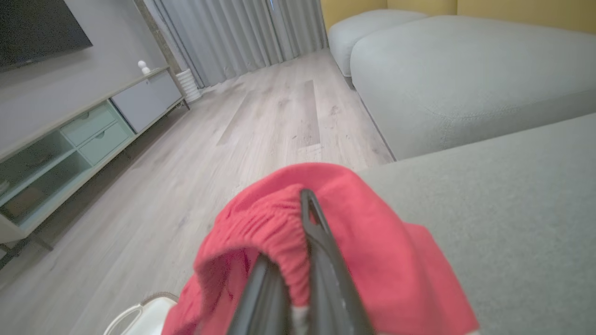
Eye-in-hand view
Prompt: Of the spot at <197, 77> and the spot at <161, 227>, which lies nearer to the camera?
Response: The spot at <161, 227>, I think.

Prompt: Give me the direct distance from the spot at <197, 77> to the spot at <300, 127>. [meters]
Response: Around 2.74 m.

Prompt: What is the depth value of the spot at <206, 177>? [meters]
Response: Roughly 1.26 m from the viewpoint.

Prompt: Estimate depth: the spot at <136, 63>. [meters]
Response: 2.38 m or so.

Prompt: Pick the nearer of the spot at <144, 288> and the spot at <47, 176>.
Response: That's the spot at <144, 288>.

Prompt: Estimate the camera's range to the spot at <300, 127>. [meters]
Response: The camera is 1.42 m from the spot at <300, 127>.

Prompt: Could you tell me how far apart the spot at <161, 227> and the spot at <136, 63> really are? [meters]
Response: ~2.28 m

